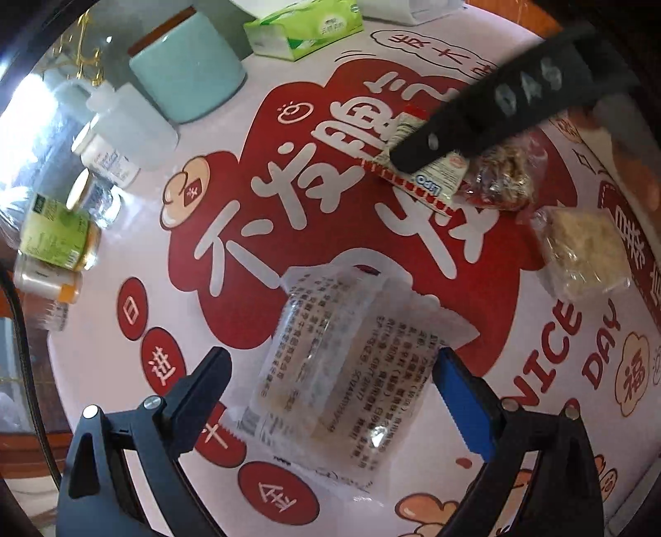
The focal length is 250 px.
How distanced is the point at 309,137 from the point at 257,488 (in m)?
0.271

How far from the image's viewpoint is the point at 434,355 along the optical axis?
0.101 metres

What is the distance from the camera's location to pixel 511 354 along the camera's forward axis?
0.121m

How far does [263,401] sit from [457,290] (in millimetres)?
122

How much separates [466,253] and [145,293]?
0.829 ft

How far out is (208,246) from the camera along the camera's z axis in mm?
177

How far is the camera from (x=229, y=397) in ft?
0.486

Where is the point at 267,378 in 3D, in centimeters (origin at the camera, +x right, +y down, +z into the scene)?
(-2.9, 4.5, 10.9)

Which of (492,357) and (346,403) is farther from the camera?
(492,357)

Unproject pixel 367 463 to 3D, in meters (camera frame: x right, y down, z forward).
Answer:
(0.017, 0.080, 0.089)

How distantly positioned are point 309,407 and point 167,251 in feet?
0.575

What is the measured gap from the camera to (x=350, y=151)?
172 mm

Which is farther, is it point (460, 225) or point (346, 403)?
point (460, 225)

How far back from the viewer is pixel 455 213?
0.147 metres

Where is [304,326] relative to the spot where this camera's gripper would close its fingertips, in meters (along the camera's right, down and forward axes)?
(-0.010, -0.014, -0.020)

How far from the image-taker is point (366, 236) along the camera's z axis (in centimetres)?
15.5

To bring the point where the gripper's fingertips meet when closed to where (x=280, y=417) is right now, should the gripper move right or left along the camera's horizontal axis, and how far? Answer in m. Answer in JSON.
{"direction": "left", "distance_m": 0.021}

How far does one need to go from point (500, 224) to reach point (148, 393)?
0.302 m

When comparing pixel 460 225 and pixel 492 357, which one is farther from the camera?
pixel 460 225

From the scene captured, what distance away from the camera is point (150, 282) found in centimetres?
18.3

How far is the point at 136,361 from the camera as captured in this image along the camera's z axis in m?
0.170

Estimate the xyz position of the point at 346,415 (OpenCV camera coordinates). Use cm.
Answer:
(0.7, 5.6, 9.4)

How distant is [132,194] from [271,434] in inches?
11.62

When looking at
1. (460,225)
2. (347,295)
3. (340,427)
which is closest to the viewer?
(340,427)

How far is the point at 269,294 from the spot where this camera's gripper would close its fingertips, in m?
0.054

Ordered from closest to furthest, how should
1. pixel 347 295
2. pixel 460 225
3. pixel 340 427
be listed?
pixel 340 427 → pixel 347 295 → pixel 460 225

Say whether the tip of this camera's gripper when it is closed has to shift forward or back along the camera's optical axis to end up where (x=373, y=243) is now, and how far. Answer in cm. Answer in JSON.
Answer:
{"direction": "forward", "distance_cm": 2.3}
